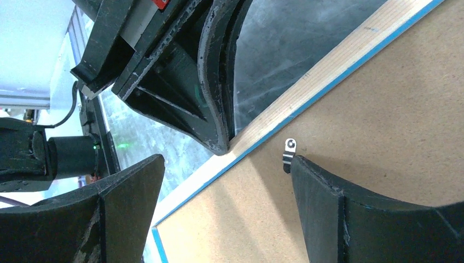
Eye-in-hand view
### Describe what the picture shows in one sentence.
A wrist-camera view of two dark gripper fingers over a tan board with a light, blue-lined edge and a small metallic piece on it, with another black gripper-like device touching the board's edge on a grey surface.

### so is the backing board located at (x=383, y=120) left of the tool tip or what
Nope

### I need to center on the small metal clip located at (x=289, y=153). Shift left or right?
Right

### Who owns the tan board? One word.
Unknown

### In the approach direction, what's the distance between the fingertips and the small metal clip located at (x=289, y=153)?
0.7 centimeters

